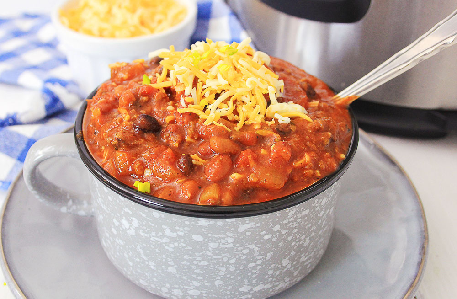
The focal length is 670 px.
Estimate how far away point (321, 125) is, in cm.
28.1
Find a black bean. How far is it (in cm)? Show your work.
Position in the image: (146, 124)
Edge pixels: (135, 120), (161, 127)
Size in pixels = sqrt((161 - 135)^2 + (127 - 120)^2) = 27 px
Actual size: about 1.1 cm
Depth = focal length * actual size / size in pixels = 670 * 1.1 / 27 = 27.3 cm
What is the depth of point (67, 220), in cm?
32.6
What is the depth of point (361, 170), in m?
0.36
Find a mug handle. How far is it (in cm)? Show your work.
Position in the image: (46, 185)
Edge pixels: (40, 139), (69, 212)
Size in pixels = sqrt((69 - 40)^2 + (212 - 139)^2) = 79 px
Actual size: about 3.6 cm
Depth = focal length * actual size / size in pixels = 670 * 3.6 / 79 = 30.5 cm
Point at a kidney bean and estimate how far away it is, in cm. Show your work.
Position in the image: (223, 146)
Edge pixels: (209, 141), (239, 150)
Size in pixels = sqrt((239 - 209)^2 + (150 - 141)^2) = 31 px
Actual size: about 1.2 cm
Depth = focal length * actual size / size in pixels = 670 * 1.2 / 31 = 25.9 cm
